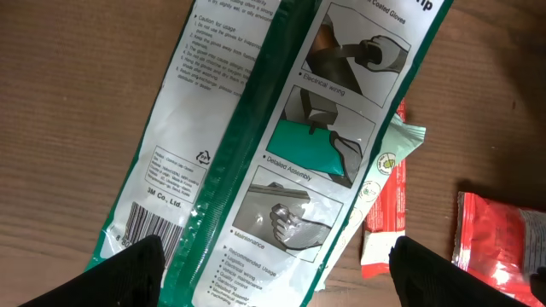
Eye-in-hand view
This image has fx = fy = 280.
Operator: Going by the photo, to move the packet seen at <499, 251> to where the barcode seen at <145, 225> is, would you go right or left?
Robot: left
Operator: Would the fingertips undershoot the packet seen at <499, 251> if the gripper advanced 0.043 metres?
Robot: Yep.
